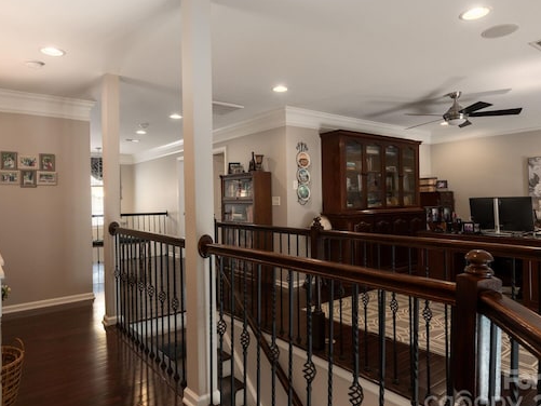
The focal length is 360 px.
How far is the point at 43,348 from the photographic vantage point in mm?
2988

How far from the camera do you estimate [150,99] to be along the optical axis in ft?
14.6

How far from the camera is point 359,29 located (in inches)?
106

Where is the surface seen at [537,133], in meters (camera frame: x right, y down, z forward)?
(4.47, -1.17, 6.08)

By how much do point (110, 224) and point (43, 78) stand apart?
1594mm

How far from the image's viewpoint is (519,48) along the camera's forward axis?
10.1 ft

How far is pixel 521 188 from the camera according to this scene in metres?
6.20

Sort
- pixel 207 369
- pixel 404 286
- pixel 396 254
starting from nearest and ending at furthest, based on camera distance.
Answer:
pixel 404 286 < pixel 207 369 < pixel 396 254

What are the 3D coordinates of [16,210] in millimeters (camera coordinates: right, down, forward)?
(-2806, 77, 4004)

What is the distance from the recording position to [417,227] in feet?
20.2

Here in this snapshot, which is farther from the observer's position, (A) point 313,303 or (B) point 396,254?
(B) point 396,254

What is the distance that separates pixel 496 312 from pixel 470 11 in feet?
7.81

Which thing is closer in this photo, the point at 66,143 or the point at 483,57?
the point at 483,57

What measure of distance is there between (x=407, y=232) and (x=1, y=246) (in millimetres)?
5573

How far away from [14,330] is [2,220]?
4.03ft

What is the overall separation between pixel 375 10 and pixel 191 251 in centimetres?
197

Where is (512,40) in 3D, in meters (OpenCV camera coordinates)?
(1.95, -1.31, 2.93)

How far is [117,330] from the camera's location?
3.34 metres

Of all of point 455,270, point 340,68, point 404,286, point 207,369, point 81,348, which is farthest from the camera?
point 455,270

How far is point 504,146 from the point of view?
6418 millimetres

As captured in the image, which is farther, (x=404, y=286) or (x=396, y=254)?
(x=396, y=254)

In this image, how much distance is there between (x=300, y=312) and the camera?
12.8ft

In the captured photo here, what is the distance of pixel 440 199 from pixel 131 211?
725 centimetres
